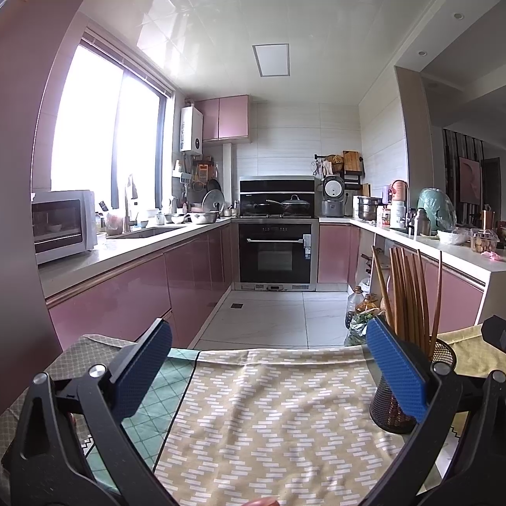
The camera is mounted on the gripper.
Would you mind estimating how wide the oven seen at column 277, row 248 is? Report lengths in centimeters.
81.4 centimeters
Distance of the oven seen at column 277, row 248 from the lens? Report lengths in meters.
2.475 meters
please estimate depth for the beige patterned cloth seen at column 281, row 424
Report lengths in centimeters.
23.0 centimeters
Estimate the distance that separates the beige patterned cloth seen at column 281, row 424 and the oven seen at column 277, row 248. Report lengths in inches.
89.0 inches
